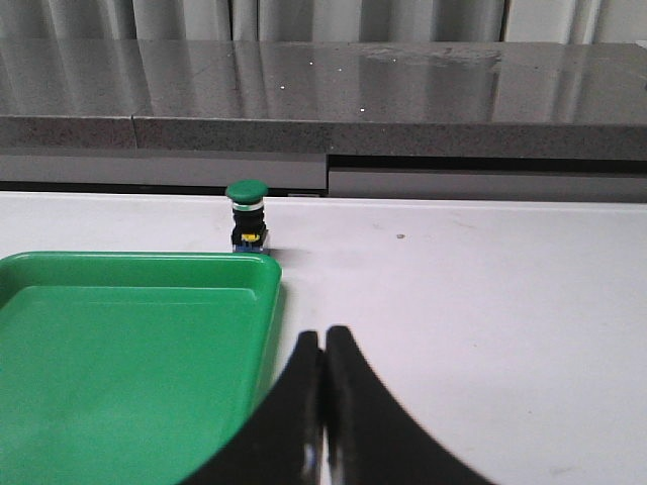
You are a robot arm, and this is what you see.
Prompt: The spot at pixel (x=55, y=141) is how far from the green tray near (x=121, y=355), in metres?
Response: 0.367 meters

Prompt: depth from camera for the green tray near (x=121, y=355)
I need it in metres.
Response: 0.370 meters

Prompt: Quick one: depth of the spot at pixel (x=55, y=141), in metres?
Response: 0.616 meters

Prompt: Is the spot at pixel (x=56, y=257) or the spot at pixel (x=486, y=230) the nearer one?
Response: The spot at pixel (x=56, y=257)

Prompt: Depth of the spot at pixel (x=182, y=243) minus depth of the spot at pixel (x=136, y=327), in metres?
Response: 0.116 meters

